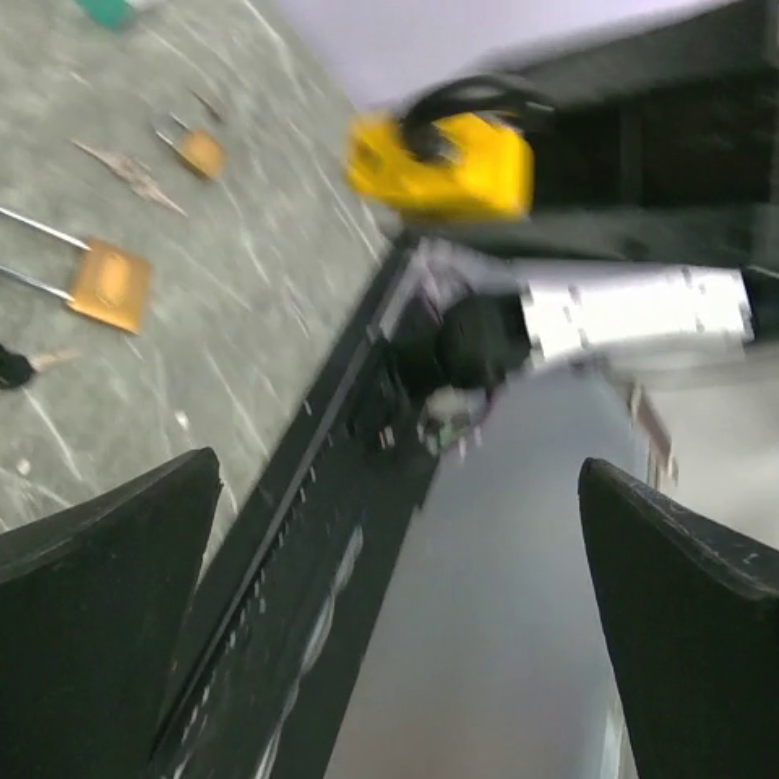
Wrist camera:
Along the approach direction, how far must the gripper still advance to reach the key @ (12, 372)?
~167 mm.
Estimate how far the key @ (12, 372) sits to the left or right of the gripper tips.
Left 244 mm.
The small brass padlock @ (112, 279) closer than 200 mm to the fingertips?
No.
